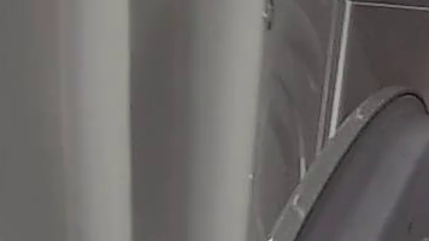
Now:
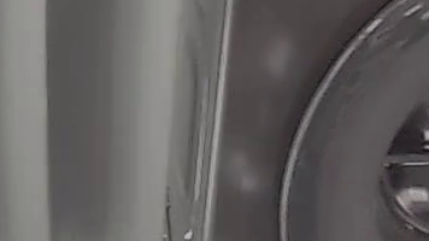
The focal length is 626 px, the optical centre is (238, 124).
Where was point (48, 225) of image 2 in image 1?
out of view
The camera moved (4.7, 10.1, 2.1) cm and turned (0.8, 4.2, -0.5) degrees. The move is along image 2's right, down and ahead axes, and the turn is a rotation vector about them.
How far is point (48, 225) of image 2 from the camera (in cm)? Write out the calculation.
Match in image 1: out of view, so can't triangulate
Depth by eye ≈ 98.9 cm
